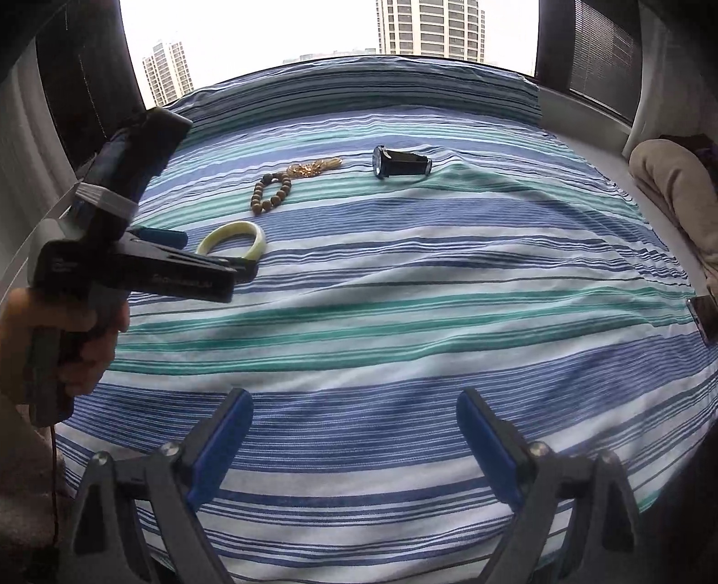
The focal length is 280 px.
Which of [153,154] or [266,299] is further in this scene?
[266,299]

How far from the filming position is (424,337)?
0.19m

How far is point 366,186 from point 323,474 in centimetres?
29.2

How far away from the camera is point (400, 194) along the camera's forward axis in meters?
0.29

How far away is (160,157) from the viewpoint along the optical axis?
0.11 m

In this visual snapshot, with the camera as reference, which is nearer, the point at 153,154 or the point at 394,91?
the point at 153,154

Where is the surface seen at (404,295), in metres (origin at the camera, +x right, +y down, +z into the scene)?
(0.034, 0.003, 0.210)

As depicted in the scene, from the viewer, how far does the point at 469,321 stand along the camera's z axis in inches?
7.56

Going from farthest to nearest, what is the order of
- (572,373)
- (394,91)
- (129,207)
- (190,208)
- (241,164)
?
(394,91) → (241,164) → (190,208) → (572,373) → (129,207)

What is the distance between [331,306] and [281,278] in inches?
2.19

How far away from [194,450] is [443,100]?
2.432ft

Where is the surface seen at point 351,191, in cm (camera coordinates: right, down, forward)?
(-0.8, -11.7, 31.2)

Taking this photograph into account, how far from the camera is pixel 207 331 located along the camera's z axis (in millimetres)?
200

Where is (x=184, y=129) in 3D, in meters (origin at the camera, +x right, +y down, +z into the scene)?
(-0.095, -0.093, 0.114)

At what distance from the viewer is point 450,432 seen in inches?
5.63

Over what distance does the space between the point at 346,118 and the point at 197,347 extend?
533 millimetres

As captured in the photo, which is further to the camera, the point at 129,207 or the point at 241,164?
the point at 241,164

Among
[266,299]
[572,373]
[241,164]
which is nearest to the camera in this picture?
[572,373]

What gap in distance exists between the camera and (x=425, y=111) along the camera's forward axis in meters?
0.52

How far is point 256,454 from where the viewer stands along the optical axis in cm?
14.1

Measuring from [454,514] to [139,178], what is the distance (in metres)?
0.25

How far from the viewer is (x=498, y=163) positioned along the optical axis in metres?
0.36

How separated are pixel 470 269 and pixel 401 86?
1.820 ft
